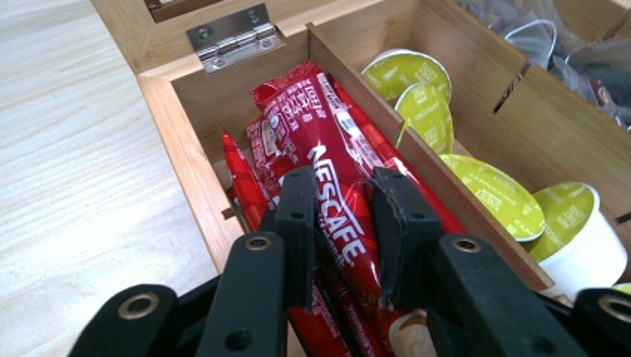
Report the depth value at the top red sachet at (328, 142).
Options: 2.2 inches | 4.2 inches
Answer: 4.2 inches
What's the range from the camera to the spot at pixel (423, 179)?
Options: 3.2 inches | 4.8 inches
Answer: 4.8 inches
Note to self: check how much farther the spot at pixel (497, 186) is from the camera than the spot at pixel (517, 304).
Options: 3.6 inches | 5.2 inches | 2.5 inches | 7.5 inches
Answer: 3.6 inches
